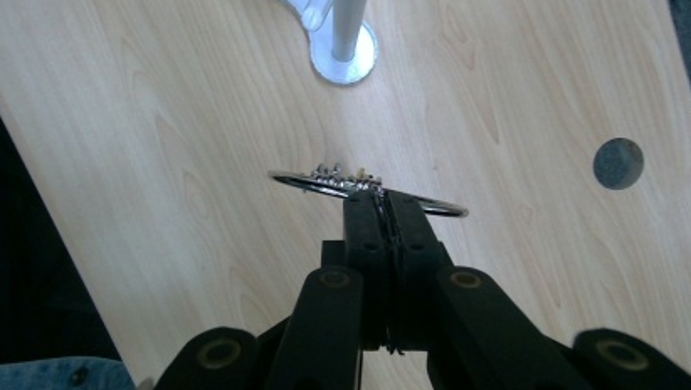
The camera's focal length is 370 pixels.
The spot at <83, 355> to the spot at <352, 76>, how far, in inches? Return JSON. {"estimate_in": 15.7}
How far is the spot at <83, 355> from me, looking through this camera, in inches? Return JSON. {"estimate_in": 15.0}
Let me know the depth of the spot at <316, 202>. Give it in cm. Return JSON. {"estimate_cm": 33.9}
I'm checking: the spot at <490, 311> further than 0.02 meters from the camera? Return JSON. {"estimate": true}
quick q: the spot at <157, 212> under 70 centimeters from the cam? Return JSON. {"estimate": true}
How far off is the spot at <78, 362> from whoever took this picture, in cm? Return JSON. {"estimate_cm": 38.4}
